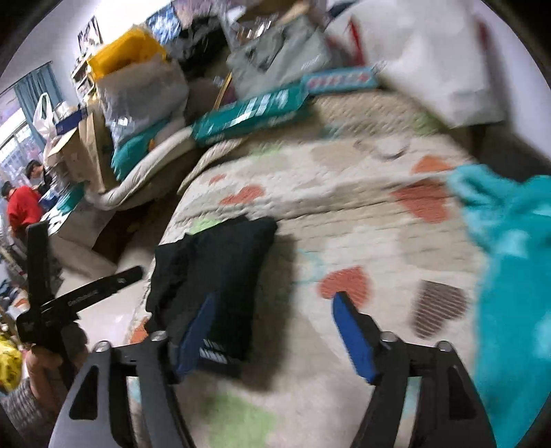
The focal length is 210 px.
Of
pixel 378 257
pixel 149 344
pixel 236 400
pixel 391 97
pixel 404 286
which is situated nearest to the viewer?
pixel 149 344

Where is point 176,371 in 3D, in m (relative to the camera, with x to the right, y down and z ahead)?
(-0.035, 0.049, 0.061)

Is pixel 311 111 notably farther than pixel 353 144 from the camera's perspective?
Yes

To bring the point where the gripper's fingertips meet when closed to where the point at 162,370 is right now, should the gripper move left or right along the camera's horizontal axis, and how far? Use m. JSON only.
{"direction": "left", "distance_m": 0.040}

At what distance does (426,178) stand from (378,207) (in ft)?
0.321

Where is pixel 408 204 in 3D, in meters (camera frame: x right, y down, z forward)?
(0.199, -0.049, 0.261)

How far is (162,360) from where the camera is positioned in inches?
2.46

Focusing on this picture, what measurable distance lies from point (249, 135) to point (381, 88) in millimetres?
383

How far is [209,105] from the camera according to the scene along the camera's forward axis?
70.6 centimetres

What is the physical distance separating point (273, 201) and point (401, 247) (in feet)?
0.672

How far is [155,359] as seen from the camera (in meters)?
0.060

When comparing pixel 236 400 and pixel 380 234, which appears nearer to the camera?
pixel 236 400

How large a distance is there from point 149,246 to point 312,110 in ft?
3.380

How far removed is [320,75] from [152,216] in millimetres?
1223

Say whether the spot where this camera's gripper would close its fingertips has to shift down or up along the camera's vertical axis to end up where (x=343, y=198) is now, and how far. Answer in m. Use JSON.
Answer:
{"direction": "up", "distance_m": 0.095}

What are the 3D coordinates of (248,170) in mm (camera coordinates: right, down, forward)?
(-55, -151, 456)

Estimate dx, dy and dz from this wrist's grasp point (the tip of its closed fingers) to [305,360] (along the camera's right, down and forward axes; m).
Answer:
(0.034, 0.095, 0.068)

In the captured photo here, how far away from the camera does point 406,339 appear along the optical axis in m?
0.172

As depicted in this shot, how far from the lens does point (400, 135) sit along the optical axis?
1.206 ft

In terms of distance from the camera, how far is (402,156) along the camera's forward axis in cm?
32.2

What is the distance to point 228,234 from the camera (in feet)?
0.865

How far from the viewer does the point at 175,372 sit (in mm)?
61

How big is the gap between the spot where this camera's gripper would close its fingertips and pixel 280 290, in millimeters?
137

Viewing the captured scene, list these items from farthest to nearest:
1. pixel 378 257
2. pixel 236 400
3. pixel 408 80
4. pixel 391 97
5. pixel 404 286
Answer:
1. pixel 391 97
2. pixel 408 80
3. pixel 378 257
4. pixel 404 286
5. pixel 236 400

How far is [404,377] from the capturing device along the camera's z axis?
5.0cm

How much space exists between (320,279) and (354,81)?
1.669 ft

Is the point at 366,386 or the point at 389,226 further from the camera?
the point at 389,226
